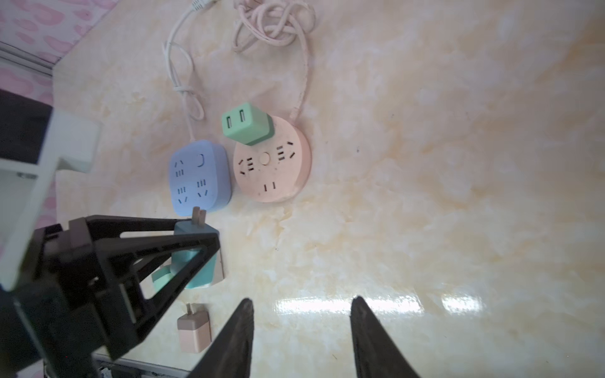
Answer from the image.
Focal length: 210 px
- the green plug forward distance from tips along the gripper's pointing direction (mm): 163
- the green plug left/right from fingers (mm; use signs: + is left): 53
